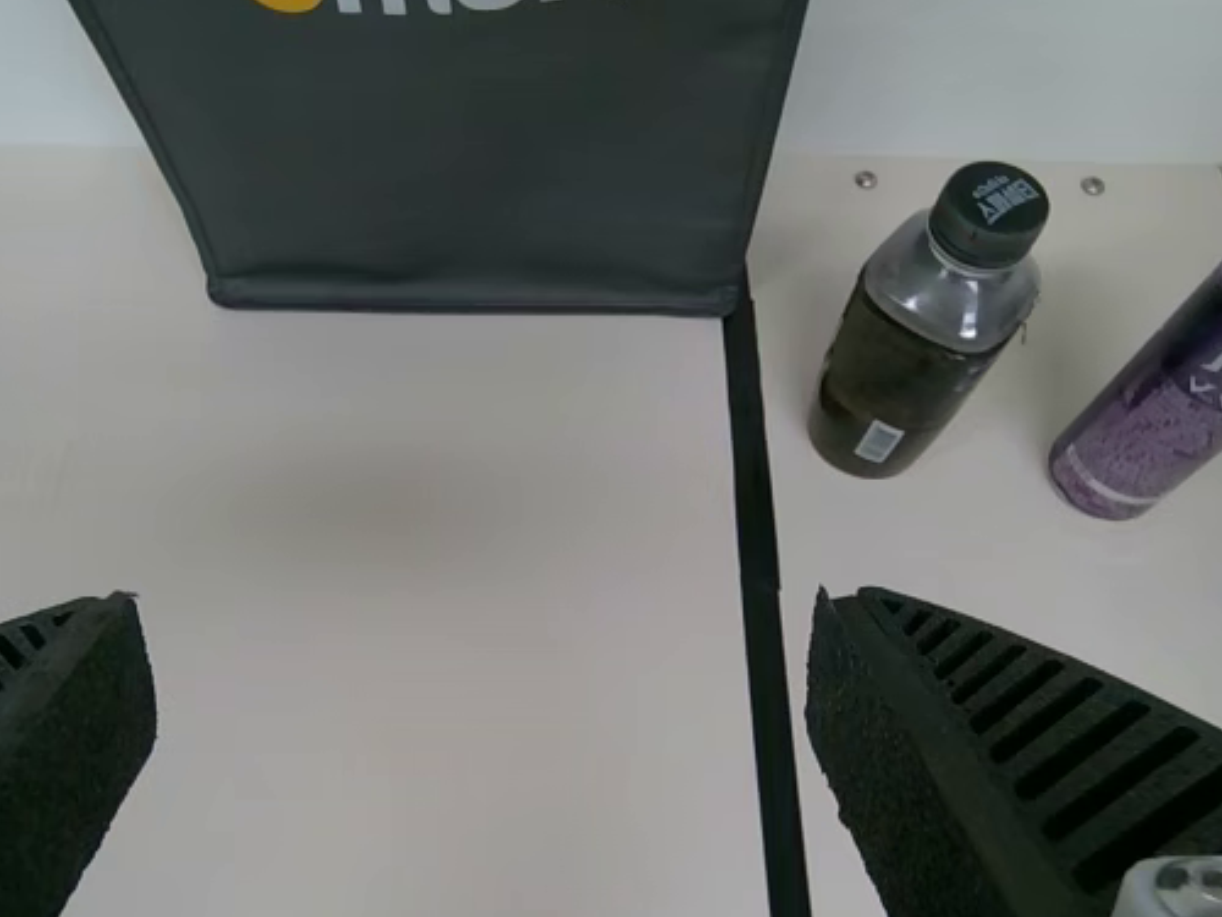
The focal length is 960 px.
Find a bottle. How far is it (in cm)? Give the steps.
Location: (947, 289)
Endpoints: (862, 268), (991, 365)
Size in pixels = √((991 − 862)² + (365 − 268)²) = 161 px
True size ≈ 6.8 cm
Depth = focal length × true size / size in pixels = 960 × 6.8 / 161 = 40.5 cm
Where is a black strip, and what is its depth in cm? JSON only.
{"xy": [739, 368], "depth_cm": 52.9}
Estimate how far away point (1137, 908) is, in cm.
6.2
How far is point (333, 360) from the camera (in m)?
0.53
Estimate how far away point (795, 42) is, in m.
0.40
